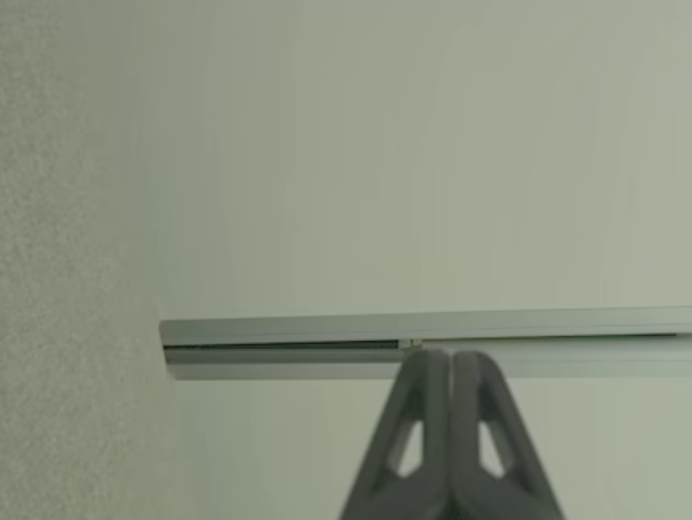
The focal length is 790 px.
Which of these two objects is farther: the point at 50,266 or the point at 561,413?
the point at 561,413

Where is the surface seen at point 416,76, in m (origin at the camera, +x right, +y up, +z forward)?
(0.061, 0.154, 0.667)

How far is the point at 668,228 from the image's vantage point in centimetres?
67.6

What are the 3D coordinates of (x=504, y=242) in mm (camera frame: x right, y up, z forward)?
(145, 17, 707)

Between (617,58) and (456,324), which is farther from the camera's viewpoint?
(456,324)

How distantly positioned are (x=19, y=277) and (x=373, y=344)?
498 mm

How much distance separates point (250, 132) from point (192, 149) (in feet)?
0.18

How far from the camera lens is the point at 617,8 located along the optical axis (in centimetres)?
61.9

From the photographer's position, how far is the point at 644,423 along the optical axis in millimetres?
772

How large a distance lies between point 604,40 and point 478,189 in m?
0.16

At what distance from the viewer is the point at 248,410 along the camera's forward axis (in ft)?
2.67

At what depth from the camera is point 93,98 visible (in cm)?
37.9

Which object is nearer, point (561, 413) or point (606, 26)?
point (606, 26)

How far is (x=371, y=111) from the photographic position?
2.240ft

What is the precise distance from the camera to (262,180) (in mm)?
720

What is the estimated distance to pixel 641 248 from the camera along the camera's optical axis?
2.255ft

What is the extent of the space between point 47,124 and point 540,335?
1.707 ft

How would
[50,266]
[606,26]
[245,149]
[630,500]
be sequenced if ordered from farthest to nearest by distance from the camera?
[630,500] > [245,149] > [606,26] > [50,266]

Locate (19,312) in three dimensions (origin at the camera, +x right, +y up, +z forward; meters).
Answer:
(-0.114, -0.019, 0.298)

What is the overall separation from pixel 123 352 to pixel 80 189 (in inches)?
3.09

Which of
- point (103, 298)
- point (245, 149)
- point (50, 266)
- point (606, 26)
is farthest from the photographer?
point (245, 149)

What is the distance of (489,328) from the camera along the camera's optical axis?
73.8cm

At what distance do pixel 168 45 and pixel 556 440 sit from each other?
1.707 ft
